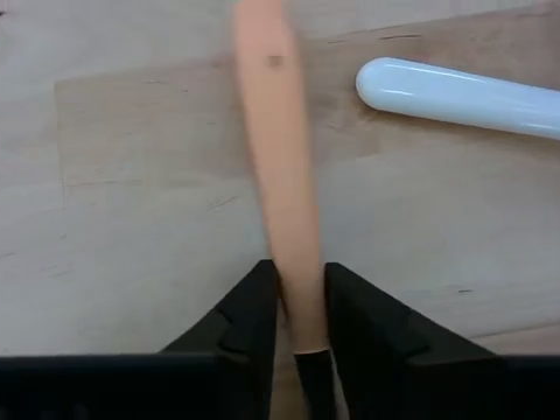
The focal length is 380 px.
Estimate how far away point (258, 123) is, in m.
0.11
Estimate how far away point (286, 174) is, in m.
0.10
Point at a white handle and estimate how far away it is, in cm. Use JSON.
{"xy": [496, 98], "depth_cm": 10.3}
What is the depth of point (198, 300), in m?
0.10
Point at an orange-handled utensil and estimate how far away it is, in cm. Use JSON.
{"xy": [274, 140], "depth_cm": 10.5}
